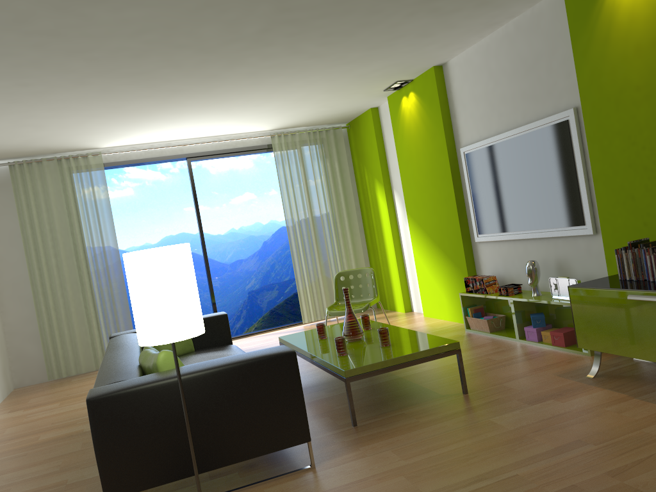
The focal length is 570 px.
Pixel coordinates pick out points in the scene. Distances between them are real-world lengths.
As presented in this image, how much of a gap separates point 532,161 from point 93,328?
17.1 feet

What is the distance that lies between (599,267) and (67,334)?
5.71 m

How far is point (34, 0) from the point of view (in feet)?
9.72

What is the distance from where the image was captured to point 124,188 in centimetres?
1284

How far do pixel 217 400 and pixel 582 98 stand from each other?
314 centimetres

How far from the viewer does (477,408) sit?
11.1 ft

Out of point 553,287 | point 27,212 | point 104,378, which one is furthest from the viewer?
point 27,212

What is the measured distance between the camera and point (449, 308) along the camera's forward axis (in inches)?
243

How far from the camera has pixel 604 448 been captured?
2.59 m

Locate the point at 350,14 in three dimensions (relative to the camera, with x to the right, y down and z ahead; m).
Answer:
(0.16, -1.59, 3.91)

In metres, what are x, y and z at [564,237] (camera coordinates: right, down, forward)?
(1.87, -0.06, 4.49)

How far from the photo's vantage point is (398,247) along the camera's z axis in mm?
7233

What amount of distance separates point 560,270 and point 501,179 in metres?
0.98

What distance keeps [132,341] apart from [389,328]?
77.6 inches

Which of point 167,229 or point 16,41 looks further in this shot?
point 167,229

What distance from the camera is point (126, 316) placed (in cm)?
689

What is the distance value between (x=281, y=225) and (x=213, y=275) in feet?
6.64

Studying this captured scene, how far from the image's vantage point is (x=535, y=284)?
15.3 feet

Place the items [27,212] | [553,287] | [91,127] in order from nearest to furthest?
[553,287], [91,127], [27,212]

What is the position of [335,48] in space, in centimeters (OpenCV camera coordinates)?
(6, -159, 458)

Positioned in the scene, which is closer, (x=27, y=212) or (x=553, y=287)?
(x=553, y=287)

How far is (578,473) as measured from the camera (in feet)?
7.90
